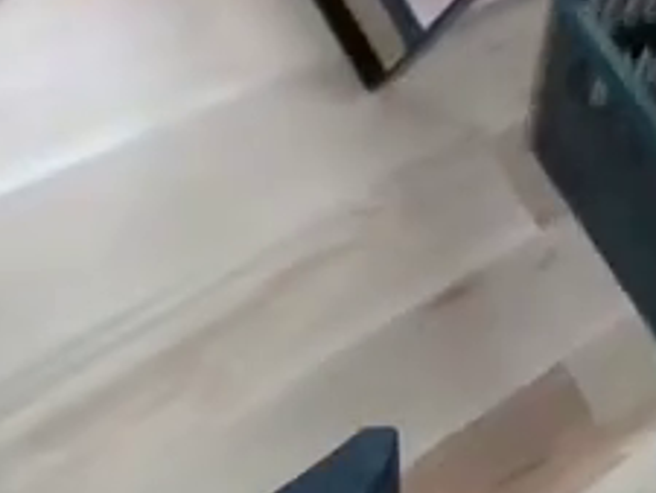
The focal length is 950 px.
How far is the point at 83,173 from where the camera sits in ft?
1.01

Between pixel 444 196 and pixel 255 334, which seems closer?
pixel 255 334

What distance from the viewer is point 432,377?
12.68 inches

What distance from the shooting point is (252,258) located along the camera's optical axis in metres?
0.32

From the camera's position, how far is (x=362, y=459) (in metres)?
0.09

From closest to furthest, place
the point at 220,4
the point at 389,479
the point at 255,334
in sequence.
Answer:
the point at 389,479, the point at 255,334, the point at 220,4

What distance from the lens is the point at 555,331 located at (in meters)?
0.34

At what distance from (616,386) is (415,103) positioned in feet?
0.42

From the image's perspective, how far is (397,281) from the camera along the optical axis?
1.075 feet

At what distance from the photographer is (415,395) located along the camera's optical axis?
319 millimetres

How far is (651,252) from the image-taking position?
0.670ft

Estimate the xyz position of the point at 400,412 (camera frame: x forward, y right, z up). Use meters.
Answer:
(0.316, 0.025, -0.056)

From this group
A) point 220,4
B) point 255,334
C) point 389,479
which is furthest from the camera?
point 220,4

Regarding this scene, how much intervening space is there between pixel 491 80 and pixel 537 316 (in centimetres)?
9.2

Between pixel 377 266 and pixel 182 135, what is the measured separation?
0.252 ft

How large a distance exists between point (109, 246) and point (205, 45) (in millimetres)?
77

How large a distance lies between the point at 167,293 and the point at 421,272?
87 mm

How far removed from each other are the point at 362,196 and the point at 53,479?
134 mm

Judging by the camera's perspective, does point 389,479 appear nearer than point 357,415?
Yes

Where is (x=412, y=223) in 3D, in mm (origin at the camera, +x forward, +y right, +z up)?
(335, 31, 8)

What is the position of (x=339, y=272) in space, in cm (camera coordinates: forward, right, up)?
(32.2, 0.5, -0.9)

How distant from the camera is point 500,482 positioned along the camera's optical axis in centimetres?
31.9

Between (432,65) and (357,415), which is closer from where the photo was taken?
(357,415)
